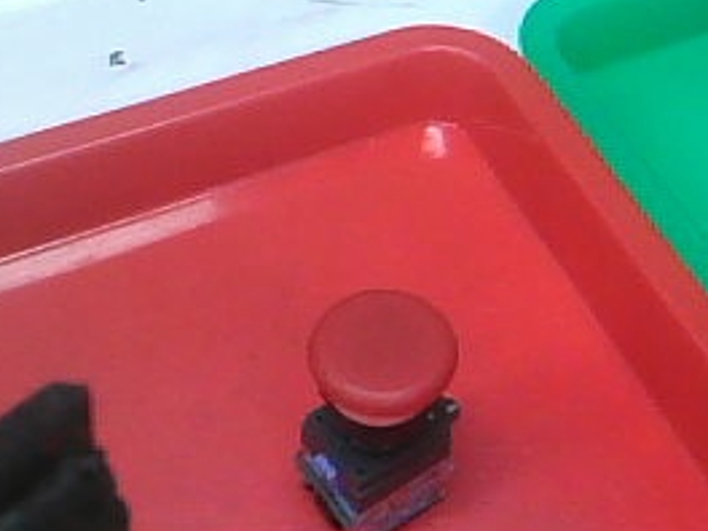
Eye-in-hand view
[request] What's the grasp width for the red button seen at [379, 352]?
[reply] 0.037 m
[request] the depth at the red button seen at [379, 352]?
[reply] 0.333 m
